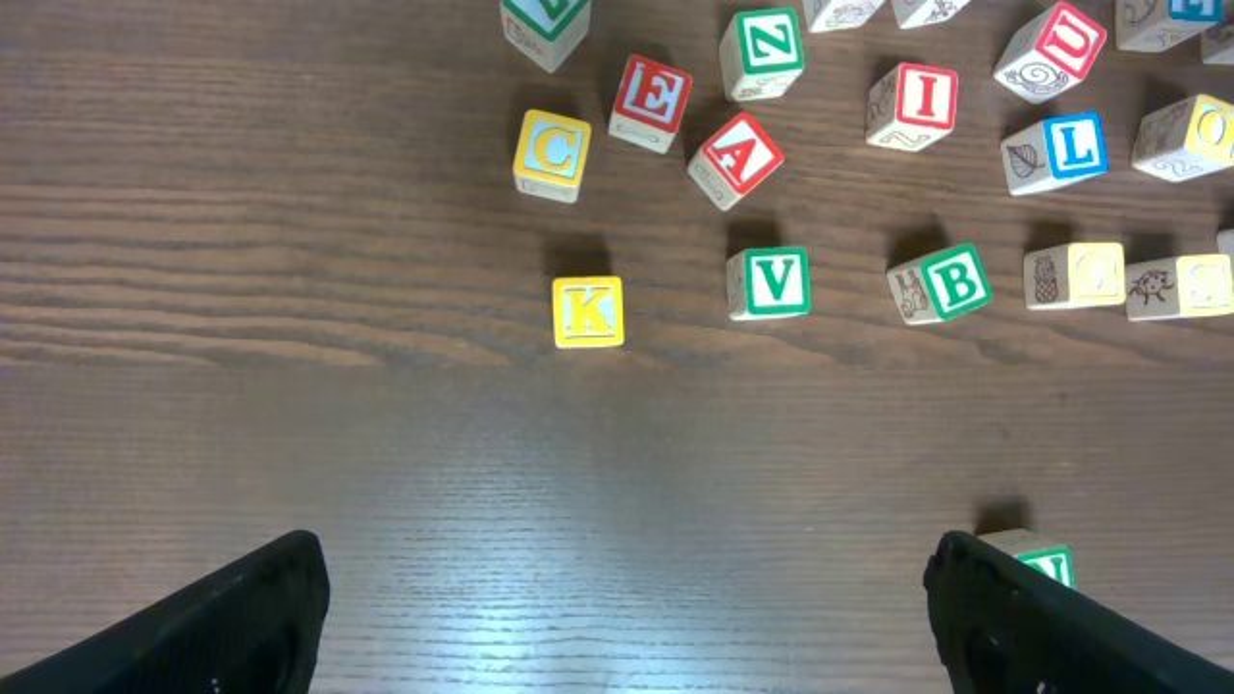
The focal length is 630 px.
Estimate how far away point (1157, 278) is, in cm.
31.5
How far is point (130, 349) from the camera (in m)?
0.28
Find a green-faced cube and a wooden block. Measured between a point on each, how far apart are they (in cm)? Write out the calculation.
Green-faced cube: pixel (760, 47), depth ≈ 28.5 cm
Wooden block: pixel (914, 95), depth ≈ 29.3 cm
Offset across the image ≈ 7.7 cm
Depth offset = 29.3 - 28.5 = 0.8 cm
Total distance = √(offset across the image² + depth offset²) = √(7.7² + 0.8²) = 7.7 cm
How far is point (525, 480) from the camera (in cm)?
29.9
